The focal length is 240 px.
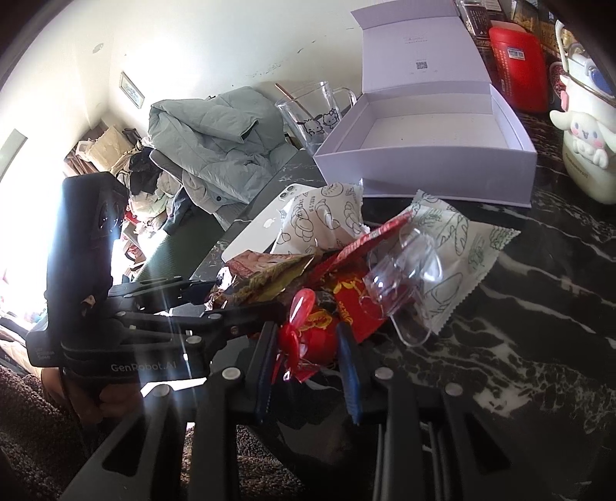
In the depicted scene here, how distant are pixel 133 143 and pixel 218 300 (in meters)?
3.203

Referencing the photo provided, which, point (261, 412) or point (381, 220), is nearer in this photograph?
point (261, 412)

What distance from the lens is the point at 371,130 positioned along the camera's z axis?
0.332 metres

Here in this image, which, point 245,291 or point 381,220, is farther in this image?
point 381,220

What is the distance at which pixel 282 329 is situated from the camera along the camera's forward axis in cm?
11.7

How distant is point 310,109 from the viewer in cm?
26.9

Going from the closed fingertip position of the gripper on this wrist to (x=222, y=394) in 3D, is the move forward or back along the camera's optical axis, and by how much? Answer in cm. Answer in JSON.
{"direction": "back", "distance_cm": 6.2}

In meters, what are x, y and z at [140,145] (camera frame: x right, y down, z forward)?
(-1.724, -1.265, 1.775)

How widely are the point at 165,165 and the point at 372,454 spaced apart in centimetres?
91.8

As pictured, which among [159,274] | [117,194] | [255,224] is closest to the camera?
[117,194]

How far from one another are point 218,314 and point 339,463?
125 millimetres

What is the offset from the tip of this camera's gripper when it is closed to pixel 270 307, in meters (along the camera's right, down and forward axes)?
(-0.023, -0.011, 0.017)

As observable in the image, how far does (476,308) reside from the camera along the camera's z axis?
13.2cm

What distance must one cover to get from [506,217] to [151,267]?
1132mm

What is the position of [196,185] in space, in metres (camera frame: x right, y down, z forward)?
(-0.385, -0.287, 0.737)

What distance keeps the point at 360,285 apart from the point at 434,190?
0.129 meters

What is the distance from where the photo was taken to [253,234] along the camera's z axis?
295 millimetres

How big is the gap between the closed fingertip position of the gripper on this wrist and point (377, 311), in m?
0.049

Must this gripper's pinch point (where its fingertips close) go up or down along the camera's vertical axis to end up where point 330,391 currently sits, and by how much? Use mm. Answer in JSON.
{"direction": "down", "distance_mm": 52}

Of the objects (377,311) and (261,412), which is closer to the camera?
(261,412)

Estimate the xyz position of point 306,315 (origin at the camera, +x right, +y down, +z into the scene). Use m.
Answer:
(0.000, 0.024, 0.115)

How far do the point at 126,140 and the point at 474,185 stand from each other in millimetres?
3318

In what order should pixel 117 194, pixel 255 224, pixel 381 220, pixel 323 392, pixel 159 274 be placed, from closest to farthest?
pixel 117 194
pixel 323 392
pixel 381 220
pixel 255 224
pixel 159 274

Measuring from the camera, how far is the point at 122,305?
120 millimetres

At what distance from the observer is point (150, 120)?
66.4 centimetres

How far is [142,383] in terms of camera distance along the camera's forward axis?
81 millimetres

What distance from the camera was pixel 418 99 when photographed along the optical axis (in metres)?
0.280
